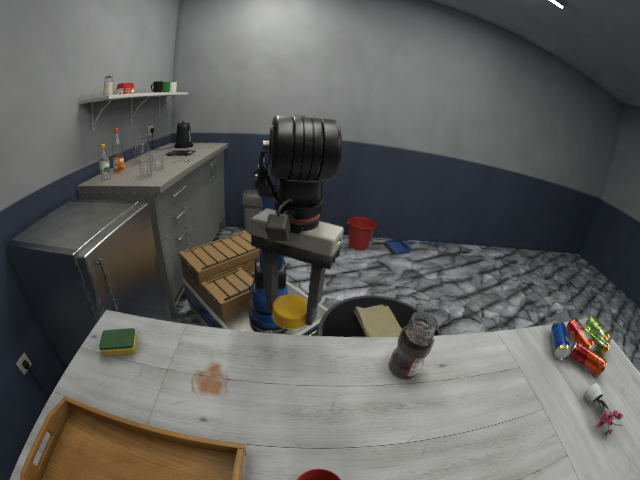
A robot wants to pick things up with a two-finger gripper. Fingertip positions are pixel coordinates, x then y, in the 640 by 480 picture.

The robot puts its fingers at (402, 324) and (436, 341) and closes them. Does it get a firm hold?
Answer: Yes

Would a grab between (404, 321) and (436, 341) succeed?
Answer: Yes

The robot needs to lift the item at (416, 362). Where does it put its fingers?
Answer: [[402, 325], [436, 339]]

